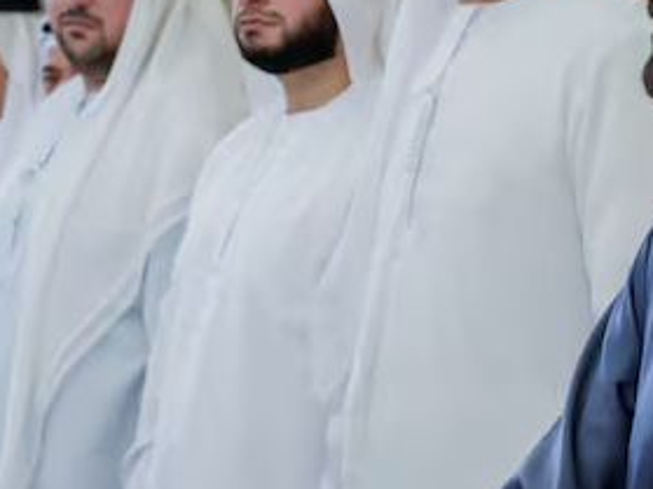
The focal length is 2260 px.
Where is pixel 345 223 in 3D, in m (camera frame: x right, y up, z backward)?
(0.03, 0.03, -3.72)

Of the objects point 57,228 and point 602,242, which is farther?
point 57,228

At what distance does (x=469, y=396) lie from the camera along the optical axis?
304 cm

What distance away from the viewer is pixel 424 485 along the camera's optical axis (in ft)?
10.0

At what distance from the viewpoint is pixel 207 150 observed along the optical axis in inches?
175

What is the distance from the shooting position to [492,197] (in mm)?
3038

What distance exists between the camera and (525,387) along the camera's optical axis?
3.02m

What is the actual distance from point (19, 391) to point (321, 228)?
93cm

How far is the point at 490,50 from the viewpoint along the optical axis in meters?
3.18

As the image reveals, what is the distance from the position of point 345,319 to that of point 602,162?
2.36 ft

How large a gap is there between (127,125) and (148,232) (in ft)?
0.81

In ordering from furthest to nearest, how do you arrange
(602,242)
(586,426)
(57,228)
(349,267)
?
(57,228)
(349,267)
(602,242)
(586,426)

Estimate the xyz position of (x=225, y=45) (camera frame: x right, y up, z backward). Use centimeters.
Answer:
(-21, 41, -469)

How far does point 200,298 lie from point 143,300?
48 cm

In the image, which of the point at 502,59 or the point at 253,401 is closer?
the point at 502,59

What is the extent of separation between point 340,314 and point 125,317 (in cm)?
91

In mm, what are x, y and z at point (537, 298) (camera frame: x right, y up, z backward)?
(278, -71, -3004)

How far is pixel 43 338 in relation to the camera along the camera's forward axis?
440 centimetres

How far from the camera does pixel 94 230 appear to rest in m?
4.41

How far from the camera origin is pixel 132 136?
448 cm

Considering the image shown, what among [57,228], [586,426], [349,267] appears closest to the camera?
[586,426]

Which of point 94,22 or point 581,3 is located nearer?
point 581,3

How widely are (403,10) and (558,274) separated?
0.60m
